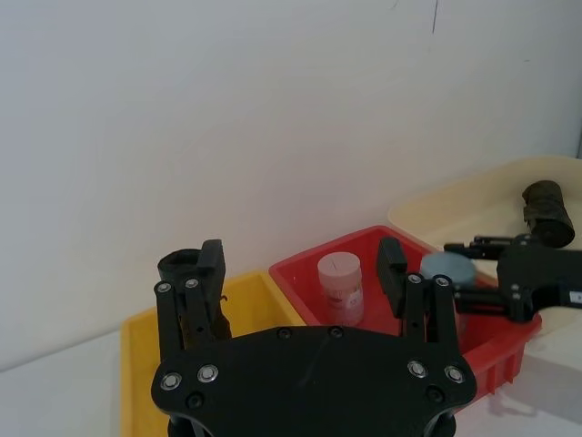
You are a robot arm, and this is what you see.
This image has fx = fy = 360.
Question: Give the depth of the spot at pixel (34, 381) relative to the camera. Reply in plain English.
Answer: 43.2 centimeters from the camera.

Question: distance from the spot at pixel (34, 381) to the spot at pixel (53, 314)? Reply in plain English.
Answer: I'd say 8.2 centimeters.

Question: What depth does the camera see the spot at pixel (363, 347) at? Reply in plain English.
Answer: Roughly 11.1 centimeters from the viewpoint.

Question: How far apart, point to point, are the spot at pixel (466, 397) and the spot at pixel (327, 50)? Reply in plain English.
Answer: They're about 44.8 centimeters apart.

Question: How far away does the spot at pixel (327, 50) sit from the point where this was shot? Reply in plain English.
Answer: Roughly 45.8 centimeters.

